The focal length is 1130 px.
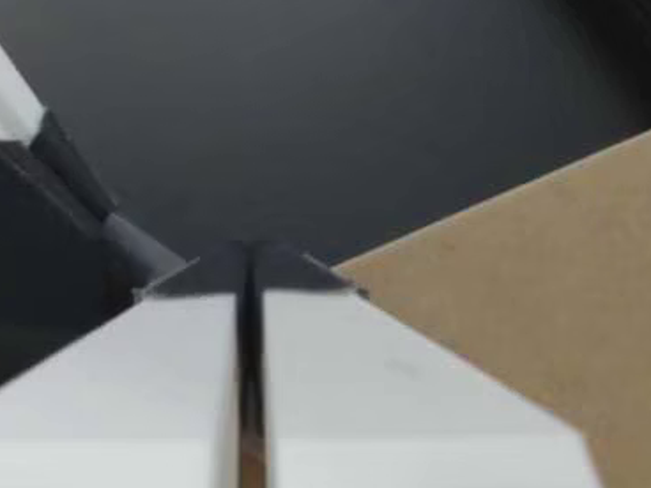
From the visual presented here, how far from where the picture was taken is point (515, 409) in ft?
0.24

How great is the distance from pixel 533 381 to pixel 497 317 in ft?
0.04

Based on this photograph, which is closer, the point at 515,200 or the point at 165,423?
the point at 165,423

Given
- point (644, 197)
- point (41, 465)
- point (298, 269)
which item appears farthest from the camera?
point (644, 197)

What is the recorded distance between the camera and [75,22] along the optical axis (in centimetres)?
32.6

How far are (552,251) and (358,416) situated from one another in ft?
0.36

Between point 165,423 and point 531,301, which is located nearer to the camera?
point 165,423

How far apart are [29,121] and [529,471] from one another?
0.389 ft

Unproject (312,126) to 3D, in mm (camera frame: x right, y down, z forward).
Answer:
(-4, -33, 322)

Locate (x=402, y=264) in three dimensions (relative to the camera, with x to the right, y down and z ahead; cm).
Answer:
(1.2, 0.3, 17.4)

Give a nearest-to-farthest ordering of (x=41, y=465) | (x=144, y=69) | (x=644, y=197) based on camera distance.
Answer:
(x=41, y=465) < (x=644, y=197) < (x=144, y=69)

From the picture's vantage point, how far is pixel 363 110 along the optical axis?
1.071 feet

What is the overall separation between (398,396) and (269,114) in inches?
9.89

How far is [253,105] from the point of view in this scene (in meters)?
0.32

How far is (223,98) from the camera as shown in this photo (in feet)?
1.06

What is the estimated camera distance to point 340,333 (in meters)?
0.09

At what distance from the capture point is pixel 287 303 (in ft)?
0.33

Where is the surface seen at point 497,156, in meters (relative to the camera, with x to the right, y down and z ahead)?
(0.049, -0.025, 0.326)

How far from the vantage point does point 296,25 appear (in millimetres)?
336

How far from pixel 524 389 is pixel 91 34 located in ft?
0.66

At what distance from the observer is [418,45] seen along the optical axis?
33.9cm

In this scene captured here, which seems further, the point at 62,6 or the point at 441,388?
the point at 62,6
